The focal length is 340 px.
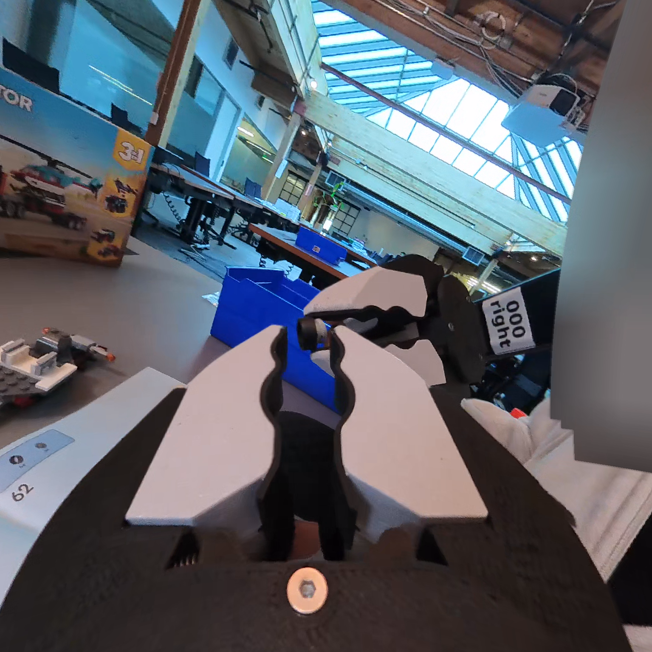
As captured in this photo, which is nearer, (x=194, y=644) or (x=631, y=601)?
(x=194, y=644)

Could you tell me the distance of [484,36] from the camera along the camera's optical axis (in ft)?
11.731

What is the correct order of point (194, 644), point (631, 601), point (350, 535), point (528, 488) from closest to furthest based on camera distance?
point (194, 644) → point (528, 488) → point (631, 601) → point (350, 535)

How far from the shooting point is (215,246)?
191.68 inches

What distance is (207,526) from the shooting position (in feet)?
0.192

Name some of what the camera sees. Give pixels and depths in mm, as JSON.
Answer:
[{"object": "small wheel", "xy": [311, 334], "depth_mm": 145}, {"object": "table", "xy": [35, 313], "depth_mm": 331}]

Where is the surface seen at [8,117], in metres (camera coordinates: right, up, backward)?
(-0.343, 0.220, -0.375)

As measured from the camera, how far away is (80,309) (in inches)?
14.93

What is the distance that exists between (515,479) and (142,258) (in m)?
0.723

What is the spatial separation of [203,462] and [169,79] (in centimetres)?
513.4

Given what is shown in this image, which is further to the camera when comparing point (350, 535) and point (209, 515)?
point (350, 535)

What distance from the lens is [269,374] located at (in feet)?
0.318

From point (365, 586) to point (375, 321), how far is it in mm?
164

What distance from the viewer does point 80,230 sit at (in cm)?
47.9

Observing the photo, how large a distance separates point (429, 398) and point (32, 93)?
528mm

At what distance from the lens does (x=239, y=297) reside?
0.457 meters

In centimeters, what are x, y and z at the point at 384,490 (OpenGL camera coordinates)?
(1.1, -3.3, -6.5)

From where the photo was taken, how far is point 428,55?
387.8cm
